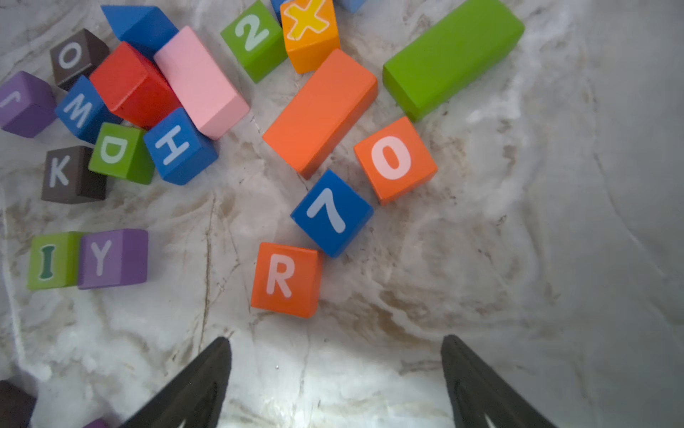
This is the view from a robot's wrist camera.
Q1. From the camera, how far is the orange brick located at (319, 111)?
A1. 121mm

Q2. From the camera, how far is the pink brick located at (200, 81)?
A2. 136mm

Q3. From the camera, how far is the green brick located at (451, 56)?
A3. 113mm

Q4. From the camera, how far is the spot at (84, 168)?
A4. 144mm

Q5. From the camera, how far is the spot at (191, 335)?
A5. 133mm

Q6. From the camera, how far is the spot at (529, 193)?
A6. 114mm

